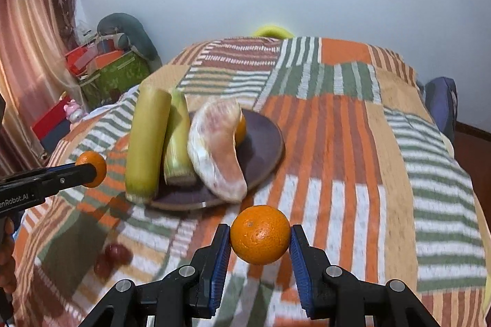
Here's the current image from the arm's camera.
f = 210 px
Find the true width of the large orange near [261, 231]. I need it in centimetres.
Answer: 3.1
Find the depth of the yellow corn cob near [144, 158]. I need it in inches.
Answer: 7.0
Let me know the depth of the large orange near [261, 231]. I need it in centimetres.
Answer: 10.4
